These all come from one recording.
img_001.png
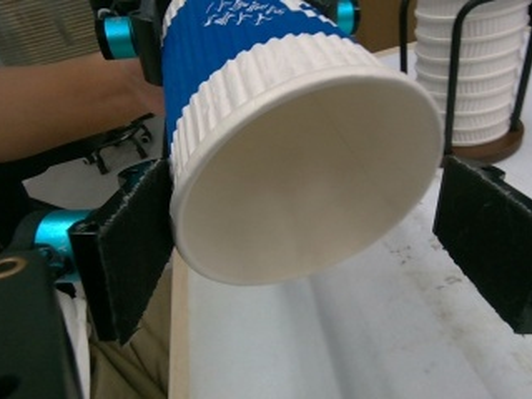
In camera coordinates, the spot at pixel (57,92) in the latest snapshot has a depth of 315mm.
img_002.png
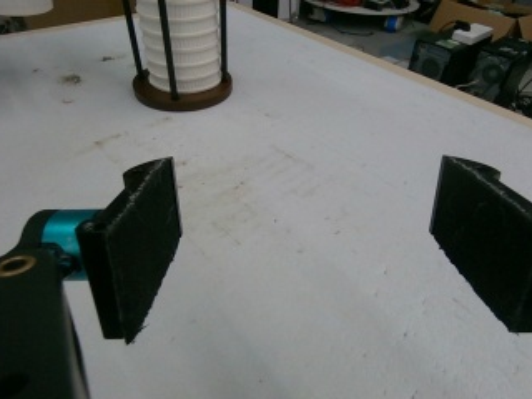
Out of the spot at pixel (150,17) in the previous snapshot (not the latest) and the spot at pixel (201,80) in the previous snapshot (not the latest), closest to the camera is the spot at pixel (201,80) in the previous snapshot (not the latest).
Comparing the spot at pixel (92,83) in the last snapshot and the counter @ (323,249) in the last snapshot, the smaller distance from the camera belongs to the counter @ (323,249) in the last snapshot.
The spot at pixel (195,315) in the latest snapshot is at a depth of 203mm.
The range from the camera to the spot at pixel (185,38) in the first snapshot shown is 111mm.
